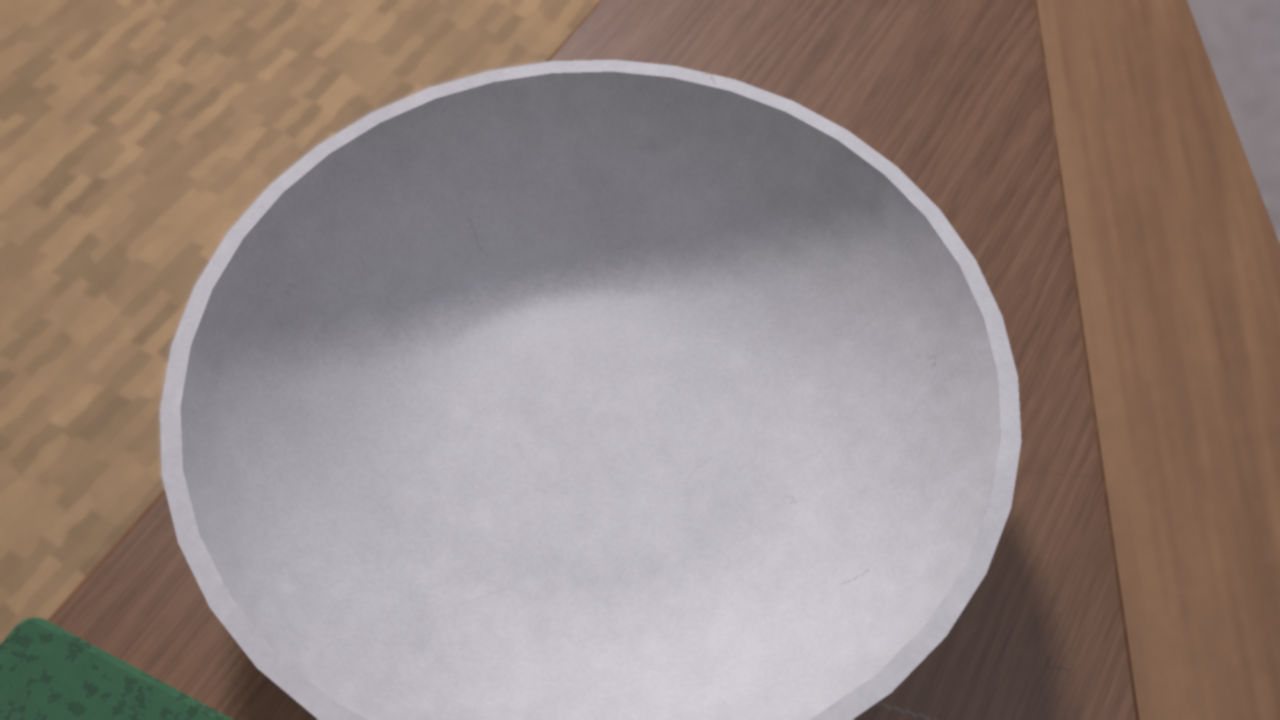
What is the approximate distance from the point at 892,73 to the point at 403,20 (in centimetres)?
118.8

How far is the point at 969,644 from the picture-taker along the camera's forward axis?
199mm

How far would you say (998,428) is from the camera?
18.5 cm

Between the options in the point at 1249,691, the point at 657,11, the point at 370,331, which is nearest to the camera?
the point at 1249,691

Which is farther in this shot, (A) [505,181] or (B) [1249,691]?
(A) [505,181]

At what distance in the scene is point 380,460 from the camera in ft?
0.689

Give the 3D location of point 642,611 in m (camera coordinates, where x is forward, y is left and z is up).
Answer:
(0.197, 0.000, -0.040)

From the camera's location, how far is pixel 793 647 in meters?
0.186

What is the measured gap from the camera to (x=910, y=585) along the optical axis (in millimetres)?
182

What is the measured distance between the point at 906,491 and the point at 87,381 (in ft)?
3.486

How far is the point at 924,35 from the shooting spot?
27.5cm

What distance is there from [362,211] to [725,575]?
0.091 m

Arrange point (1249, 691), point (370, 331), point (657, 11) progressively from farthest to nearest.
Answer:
point (657, 11), point (370, 331), point (1249, 691)

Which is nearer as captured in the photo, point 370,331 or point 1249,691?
point 1249,691

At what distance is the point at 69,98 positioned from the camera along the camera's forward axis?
1296 millimetres

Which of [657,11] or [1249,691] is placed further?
[657,11]

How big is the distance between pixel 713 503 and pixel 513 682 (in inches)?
1.80

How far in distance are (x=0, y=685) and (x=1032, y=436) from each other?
168 millimetres

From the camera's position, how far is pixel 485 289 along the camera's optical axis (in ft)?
0.750

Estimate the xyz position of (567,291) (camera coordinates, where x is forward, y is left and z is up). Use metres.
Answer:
(0.231, 0.014, 0.013)

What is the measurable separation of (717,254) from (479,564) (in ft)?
0.240

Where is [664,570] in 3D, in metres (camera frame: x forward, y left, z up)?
(0.201, -0.004, -0.035)

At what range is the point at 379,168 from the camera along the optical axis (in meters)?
0.219
